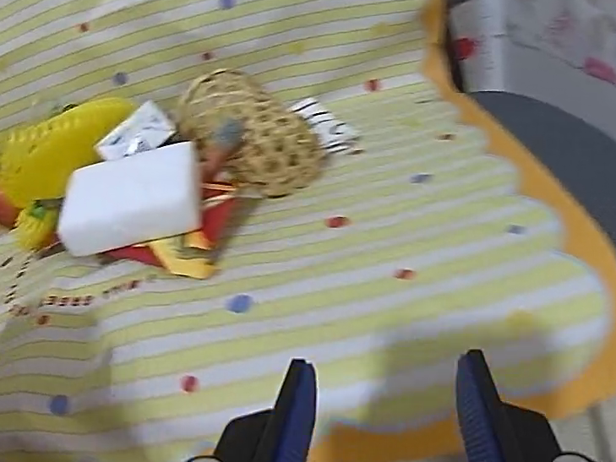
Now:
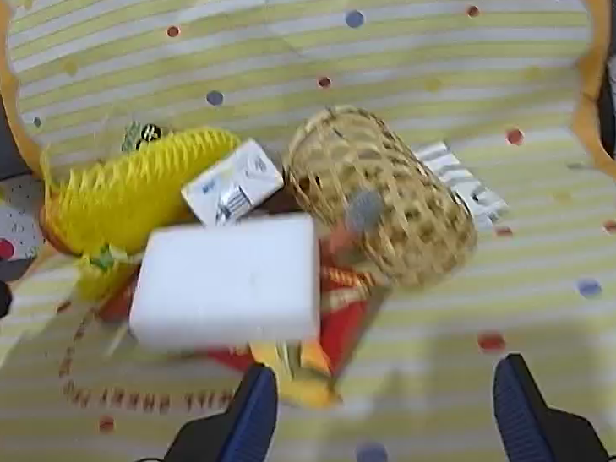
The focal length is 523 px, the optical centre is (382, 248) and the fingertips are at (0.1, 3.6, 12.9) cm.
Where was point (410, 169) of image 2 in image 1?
[269, 105]
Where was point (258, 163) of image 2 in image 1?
[154, 118]
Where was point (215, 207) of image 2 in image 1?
[122, 154]
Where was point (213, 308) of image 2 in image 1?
[118, 213]
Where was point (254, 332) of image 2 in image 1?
[153, 232]
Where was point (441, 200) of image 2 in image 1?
[292, 123]
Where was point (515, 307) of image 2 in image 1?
[359, 198]
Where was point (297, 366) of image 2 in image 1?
[183, 248]
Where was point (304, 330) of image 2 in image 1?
[190, 225]
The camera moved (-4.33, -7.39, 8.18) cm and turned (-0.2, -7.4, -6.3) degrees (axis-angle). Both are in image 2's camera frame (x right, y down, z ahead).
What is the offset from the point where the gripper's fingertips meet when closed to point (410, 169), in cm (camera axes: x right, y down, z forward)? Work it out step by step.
Same point in image 1: (269, 105)
Lens distortion: too large to triangulate
Estimated depth: about 32.7 cm
Right of the camera = (x - centre x) * depth / focal length = (410 - 382) * 32.7 / 523 = 1.8 cm
Down from the camera = (y - centre y) * depth / focal length = (169 - 248) * 32.7 / 523 = -4.9 cm
From the fingertips = (right, down, depth) - fingertips = (1.8, -4.9, 32.7) - (0.1, 3.6, 12.9) = (1.7, -8.5, 19.8) cm
If I closed now, would that point be between the fingertips? no
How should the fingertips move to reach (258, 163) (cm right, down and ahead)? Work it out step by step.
Same point in image 1: (154, 118)
Lens distortion: too large to triangulate
Estimated depth: about 35.8 cm
Right of the camera: about -8.7 cm
Down from the camera: about -6.0 cm
From the fingertips = (right, down, depth) - fingertips = (-8.7, -6.0, 35.8) - (0.1, 3.6, 12.9) = (-8.8, -9.6, 22.9) cm
If I closed now, would that point be between the fingertips? no
